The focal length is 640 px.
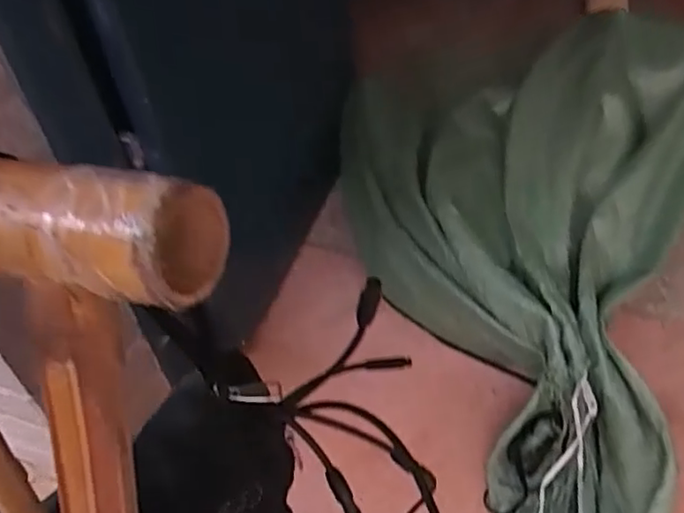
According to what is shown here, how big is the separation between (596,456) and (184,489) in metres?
0.46

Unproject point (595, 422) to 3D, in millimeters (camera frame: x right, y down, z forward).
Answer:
(288, 188, 690)

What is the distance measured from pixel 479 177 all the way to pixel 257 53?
1.537 ft

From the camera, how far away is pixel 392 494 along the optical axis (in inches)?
30.09

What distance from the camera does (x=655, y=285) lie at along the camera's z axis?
95.6 centimetres

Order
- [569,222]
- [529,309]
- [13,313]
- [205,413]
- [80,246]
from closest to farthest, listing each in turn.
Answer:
[80,246] < [205,413] < [13,313] < [529,309] < [569,222]

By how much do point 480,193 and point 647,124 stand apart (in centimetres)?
29.1

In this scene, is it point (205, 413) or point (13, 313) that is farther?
point (13, 313)

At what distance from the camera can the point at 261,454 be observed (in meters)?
0.43

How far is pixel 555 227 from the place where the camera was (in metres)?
0.77

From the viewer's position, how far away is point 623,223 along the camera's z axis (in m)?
0.78

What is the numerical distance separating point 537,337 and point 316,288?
0.47 m

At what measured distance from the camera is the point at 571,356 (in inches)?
26.50

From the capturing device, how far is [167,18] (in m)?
0.94

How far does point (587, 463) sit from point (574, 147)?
0.41 metres

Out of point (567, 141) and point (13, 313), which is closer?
point (13, 313)

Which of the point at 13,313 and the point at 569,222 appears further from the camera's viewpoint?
the point at 569,222

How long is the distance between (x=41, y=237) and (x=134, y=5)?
768 mm

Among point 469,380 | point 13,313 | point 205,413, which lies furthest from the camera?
point 469,380

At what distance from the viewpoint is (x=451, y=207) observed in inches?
30.56

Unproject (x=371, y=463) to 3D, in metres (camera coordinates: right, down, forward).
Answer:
(0.038, 0.255, 0.771)

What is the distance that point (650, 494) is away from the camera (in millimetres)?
629

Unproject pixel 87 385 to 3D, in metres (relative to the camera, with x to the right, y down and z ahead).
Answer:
(-0.095, 0.050, 0.251)
